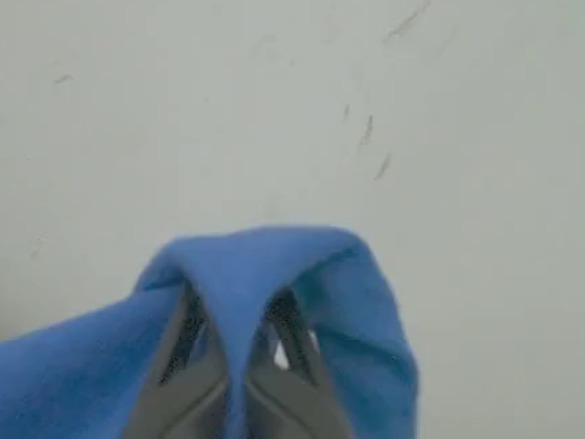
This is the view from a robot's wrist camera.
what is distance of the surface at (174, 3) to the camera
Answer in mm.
Around 336 mm
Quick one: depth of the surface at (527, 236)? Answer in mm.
Around 345 mm
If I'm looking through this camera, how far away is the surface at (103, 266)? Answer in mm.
Around 431 mm
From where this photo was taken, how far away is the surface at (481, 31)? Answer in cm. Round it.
Around 31 cm
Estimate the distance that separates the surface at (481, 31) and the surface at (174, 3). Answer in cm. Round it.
Around 15 cm
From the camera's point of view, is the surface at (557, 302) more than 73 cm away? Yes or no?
No
